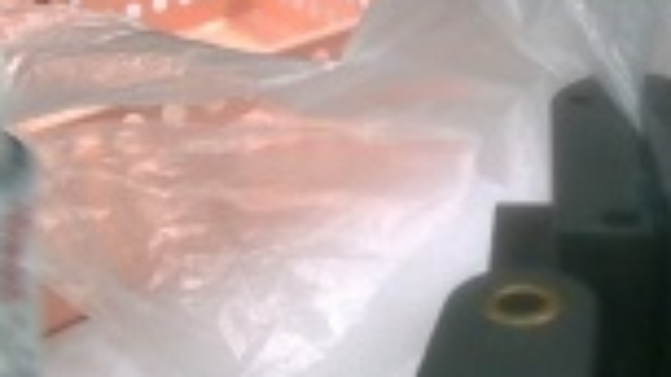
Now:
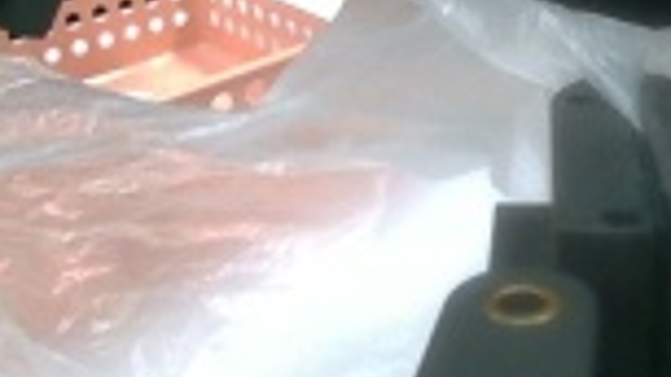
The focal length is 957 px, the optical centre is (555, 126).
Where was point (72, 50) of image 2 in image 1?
[126, 13]
